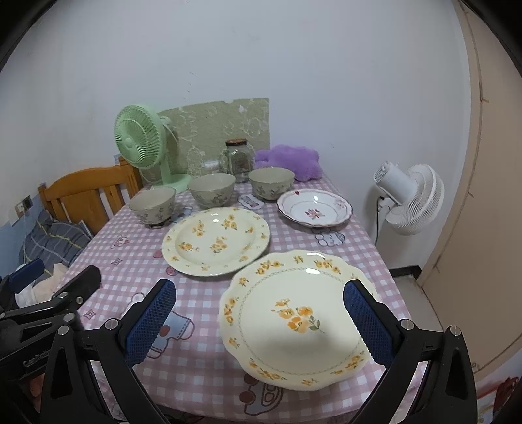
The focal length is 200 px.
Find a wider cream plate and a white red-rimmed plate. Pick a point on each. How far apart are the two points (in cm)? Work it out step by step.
Wider cream plate: pixel (218, 240), depth ≈ 40.1 cm
White red-rimmed plate: pixel (312, 208), depth ≈ 49.3 cm
Offset in the image plane ≈ 22.9 cm
Depth offset = 49.3 - 40.1 = 9.2 cm
Distance = √(offset in the image plane² + depth offset²) = √(22.9² + 9.2²) = 24.7 cm
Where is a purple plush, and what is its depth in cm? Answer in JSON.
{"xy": [301, 161], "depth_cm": 62.8}
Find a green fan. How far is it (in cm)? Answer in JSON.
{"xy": [140, 136], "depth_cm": 45.5}
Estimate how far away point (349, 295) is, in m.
0.100
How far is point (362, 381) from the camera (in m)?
0.161
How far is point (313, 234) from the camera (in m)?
0.413
